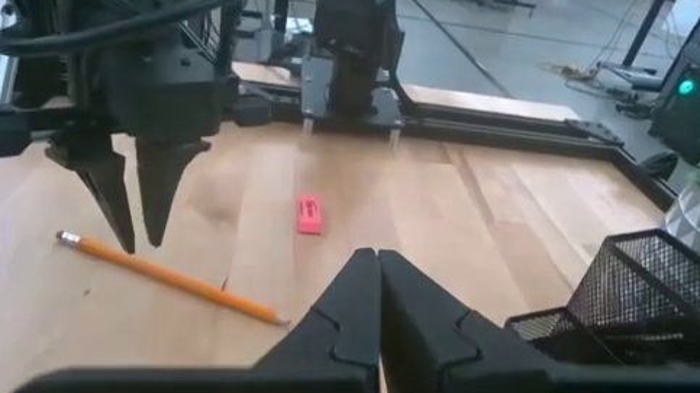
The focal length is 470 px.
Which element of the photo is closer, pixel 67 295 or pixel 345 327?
pixel 345 327

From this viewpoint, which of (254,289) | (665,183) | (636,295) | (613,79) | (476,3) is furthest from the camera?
(476,3)

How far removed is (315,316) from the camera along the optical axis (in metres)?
0.070

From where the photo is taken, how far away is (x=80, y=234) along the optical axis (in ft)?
1.158

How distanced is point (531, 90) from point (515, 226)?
3.284 meters

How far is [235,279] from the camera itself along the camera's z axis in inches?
13.57

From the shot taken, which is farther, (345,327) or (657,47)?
(657,47)

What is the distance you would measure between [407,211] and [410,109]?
211 mm

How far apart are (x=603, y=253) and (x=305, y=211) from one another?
236 mm

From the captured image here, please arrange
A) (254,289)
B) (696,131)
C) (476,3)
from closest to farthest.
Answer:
(254,289) < (696,131) < (476,3)

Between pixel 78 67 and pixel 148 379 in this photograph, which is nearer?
pixel 148 379

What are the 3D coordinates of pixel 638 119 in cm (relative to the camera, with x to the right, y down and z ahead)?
(210.1, -55.9, 347.8)

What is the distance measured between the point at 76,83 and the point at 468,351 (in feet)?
0.840

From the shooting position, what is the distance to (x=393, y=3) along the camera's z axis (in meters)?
0.512

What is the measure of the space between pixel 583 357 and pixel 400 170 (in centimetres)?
27.1

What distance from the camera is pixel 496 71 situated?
364.6cm

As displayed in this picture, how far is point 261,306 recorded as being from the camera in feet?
1.055

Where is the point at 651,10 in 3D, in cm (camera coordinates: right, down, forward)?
(241.7, -148.8, 382.9)

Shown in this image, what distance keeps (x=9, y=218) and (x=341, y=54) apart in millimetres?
364

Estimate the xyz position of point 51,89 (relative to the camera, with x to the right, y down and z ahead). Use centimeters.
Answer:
(-33.7, -12.1, 51.8)

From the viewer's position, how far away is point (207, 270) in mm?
346

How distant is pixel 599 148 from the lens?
643 millimetres

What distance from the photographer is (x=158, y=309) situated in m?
0.309
